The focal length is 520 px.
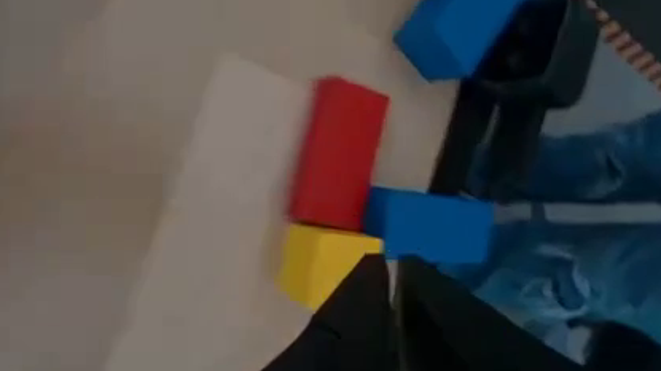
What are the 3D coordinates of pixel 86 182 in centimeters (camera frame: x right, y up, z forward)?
(-8.7, 0.1, 18.7)

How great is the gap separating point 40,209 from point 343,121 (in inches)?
4.72

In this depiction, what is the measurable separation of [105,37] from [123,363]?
0.400 feet

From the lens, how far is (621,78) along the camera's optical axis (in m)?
1.412

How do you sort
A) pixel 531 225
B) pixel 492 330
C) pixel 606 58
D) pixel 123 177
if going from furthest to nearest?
pixel 606 58
pixel 531 225
pixel 123 177
pixel 492 330

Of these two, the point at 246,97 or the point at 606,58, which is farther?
the point at 606,58

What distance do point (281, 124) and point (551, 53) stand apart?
4.98 inches

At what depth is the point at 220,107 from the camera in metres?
0.208

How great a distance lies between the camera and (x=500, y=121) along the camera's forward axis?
25.2 cm

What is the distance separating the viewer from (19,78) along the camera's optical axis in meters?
0.175

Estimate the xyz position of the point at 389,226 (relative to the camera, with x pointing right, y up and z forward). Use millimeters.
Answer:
(25, -18, 221)

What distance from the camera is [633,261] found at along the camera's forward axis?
0.673 metres

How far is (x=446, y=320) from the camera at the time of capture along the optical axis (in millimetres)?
72

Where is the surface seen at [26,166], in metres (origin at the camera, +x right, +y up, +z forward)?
(-0.104, 0.007, 0.178)

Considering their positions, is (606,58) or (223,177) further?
(606,58)

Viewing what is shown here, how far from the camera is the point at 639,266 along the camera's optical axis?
0.664 m

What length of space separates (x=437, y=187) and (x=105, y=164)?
157mm

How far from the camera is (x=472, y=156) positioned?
265 mm

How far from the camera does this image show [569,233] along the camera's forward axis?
776 millimetres

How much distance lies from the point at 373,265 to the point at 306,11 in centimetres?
15.7

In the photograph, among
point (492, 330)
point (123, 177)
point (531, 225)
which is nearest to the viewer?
point (492, 330)

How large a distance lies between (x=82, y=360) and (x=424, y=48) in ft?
0.632

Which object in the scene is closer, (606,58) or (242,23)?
(242,23)
